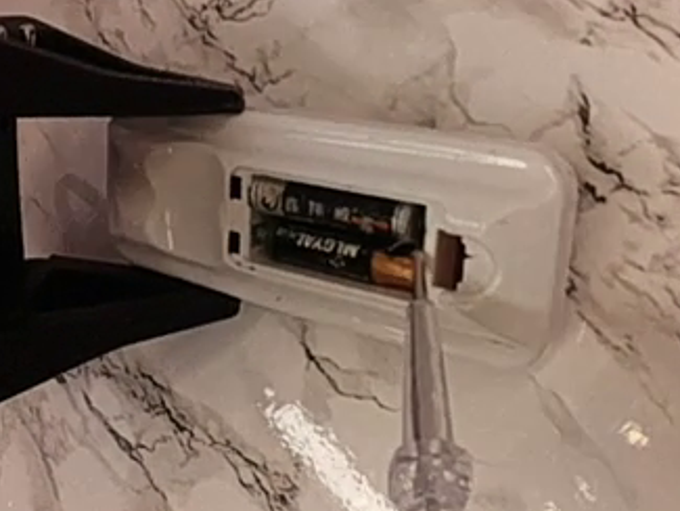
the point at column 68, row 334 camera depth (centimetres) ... 17
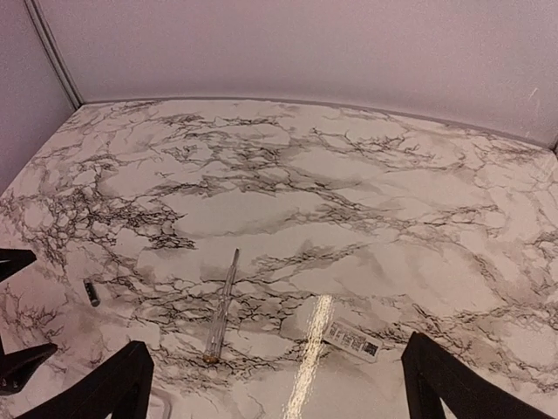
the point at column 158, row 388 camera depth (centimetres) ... 25
